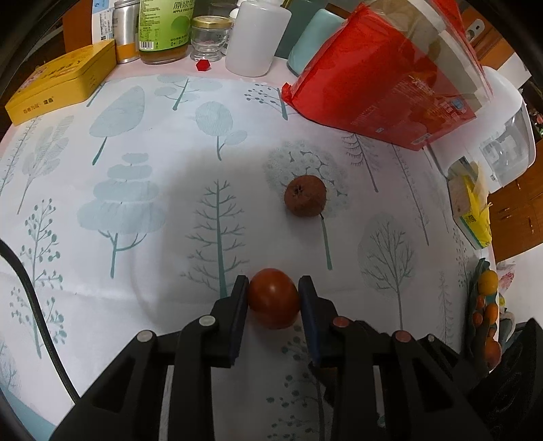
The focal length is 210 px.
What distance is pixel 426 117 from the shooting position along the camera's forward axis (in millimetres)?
185

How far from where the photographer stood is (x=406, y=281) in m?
0.182

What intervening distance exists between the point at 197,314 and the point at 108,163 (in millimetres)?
140

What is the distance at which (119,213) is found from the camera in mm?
121

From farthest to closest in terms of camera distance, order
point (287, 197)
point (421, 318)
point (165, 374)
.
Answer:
point (421, 318)
point (287, 197)
point (165, 374)

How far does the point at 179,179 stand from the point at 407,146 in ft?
1.106

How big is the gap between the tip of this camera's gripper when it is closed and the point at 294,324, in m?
0.035

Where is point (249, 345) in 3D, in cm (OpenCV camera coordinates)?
(-1.4, 7.5, 12.1)

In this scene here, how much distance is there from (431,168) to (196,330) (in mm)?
439

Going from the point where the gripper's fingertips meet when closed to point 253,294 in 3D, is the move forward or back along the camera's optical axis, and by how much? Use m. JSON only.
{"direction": "back", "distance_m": 0.022}

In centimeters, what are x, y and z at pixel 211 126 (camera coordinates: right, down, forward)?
(-5.4, -9.5, 17.0)

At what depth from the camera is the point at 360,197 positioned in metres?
0.196

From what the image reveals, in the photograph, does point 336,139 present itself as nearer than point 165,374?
No

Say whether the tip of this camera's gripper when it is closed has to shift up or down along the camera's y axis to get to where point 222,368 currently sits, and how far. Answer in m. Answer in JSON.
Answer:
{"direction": "down", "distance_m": 0.054}

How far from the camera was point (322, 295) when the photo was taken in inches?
5.84

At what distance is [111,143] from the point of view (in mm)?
134

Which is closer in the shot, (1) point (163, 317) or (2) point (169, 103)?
(1) point (163, 317)

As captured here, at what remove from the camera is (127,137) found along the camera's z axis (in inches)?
5.53

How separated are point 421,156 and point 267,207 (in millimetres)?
341

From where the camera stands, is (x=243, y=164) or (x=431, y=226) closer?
(x=243, y=164)

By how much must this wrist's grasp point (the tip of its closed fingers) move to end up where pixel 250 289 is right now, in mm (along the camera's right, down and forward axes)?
(-11, -2, -20)

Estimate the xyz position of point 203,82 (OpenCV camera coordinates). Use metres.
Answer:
(-0.078, -0.171, 0.190)

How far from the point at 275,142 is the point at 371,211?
118 mm

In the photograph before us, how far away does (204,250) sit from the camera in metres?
0.134

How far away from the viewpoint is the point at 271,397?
0.111 m

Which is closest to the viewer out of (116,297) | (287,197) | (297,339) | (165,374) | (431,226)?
(165,374)

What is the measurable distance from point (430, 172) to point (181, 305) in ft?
1.396
